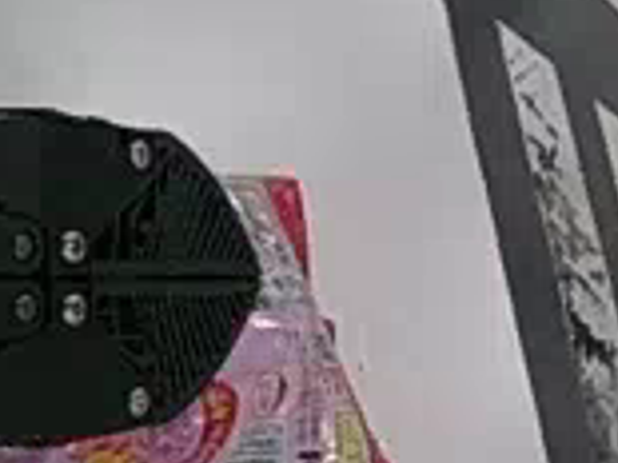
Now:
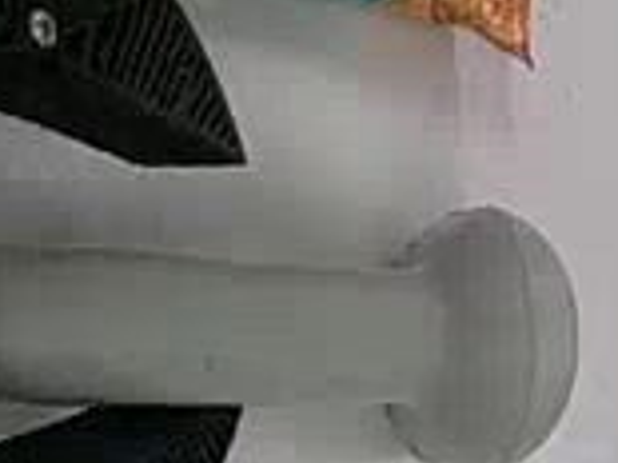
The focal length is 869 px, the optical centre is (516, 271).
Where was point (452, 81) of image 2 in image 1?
out of view
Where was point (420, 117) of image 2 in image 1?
out of view
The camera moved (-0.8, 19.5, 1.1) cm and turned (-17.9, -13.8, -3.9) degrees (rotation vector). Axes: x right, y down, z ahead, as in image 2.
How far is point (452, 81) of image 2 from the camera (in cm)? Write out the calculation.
In image 1: out of view, so can't triangulate
Depth by eye: about 29.4 cm
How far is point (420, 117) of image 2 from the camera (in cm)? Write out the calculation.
In image 1: out of view, so can't triangulate
Depth by eye: about 28.2 cm
